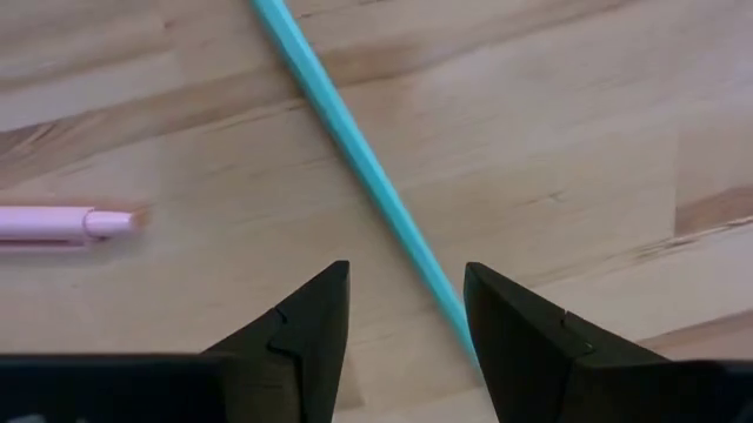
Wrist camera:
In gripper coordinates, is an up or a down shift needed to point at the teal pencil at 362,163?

up

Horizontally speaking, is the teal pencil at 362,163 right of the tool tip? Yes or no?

no

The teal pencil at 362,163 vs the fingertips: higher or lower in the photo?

higher

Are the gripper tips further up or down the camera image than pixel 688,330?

up

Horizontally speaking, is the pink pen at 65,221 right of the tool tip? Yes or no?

no

